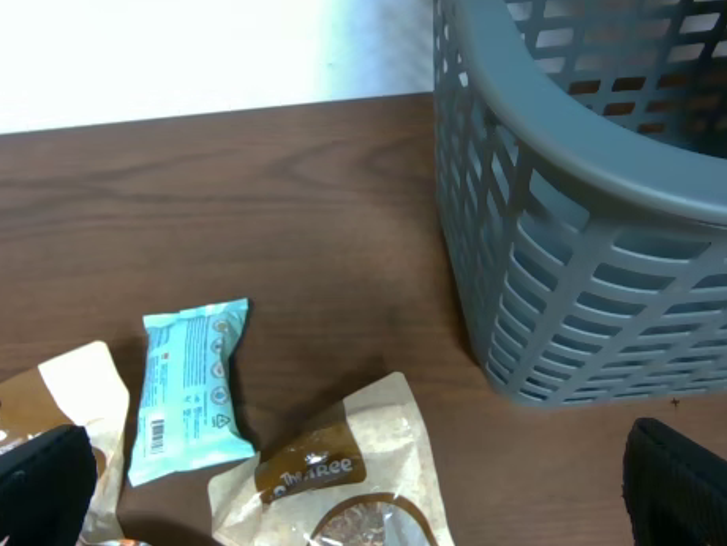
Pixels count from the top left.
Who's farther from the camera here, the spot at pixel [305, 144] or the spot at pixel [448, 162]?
The spot at pixel [305, 144]
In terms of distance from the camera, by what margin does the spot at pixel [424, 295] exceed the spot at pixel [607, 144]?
About 30.3 centimetres
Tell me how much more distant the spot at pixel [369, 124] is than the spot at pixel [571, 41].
About 16.2 centimetres
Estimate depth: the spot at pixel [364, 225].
About 47.7 centimetres
